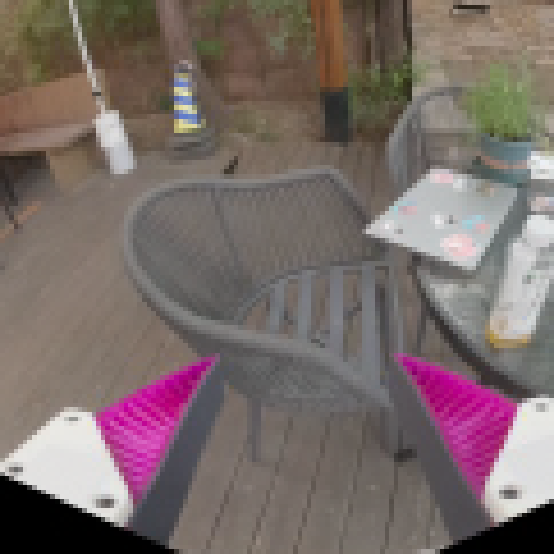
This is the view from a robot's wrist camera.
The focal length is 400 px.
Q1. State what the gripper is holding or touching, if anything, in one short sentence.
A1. The gripper isn't holding or touching anything.

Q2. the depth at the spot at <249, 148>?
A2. The camera is 3.10 m from the spot at <249, 148>.

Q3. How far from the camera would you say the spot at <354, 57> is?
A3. I'd estimate 3.14 m.

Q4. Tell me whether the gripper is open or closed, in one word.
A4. Open

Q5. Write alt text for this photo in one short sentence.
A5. A gray woven chair stands on a wooden deck beside a round table with a laptop, a bottle and a potted plant on it.

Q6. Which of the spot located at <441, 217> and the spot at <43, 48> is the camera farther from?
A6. The spot at <43, 48> is the farther one.

